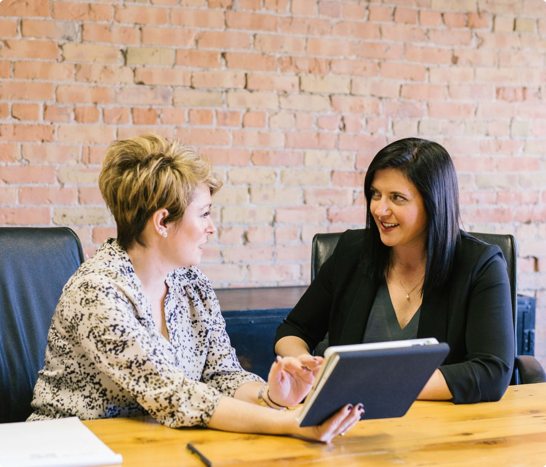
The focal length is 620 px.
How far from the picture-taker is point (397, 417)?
125 centimetres

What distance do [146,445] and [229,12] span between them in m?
1.93

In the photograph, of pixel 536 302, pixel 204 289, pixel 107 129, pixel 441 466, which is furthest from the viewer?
pixel 536 302

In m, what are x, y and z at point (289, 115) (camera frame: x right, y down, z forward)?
(0.07, -0.50, 2.64)

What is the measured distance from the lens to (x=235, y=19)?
100 inches

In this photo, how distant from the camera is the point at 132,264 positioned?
1.38m

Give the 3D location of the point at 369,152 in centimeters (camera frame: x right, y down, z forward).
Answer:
(43, -36, 274)

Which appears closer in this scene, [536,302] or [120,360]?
[120,360]

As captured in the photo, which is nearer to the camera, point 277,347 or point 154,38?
point 277,347

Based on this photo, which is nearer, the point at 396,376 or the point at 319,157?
the point at 396,376

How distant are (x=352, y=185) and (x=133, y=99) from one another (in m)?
1.00

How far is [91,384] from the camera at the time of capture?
129 centimetres

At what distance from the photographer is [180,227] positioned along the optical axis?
1.36 metres

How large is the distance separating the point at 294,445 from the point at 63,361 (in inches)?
20.9

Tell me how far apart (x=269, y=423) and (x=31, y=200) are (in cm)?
163

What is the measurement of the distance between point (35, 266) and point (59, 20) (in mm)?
1154

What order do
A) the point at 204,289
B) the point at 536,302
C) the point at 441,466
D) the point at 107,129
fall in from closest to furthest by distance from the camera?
the point at 441,466 → the point at 204,289 → the point at 107,129 → the point at 536,302

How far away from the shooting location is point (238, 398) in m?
1.43

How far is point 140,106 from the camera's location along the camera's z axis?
8.14 ft

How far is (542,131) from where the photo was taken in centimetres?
293

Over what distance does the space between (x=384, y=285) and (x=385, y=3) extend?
149cm

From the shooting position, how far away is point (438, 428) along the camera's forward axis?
123 cm

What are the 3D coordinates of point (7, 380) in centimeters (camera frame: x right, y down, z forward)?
(-70, 39, 162)
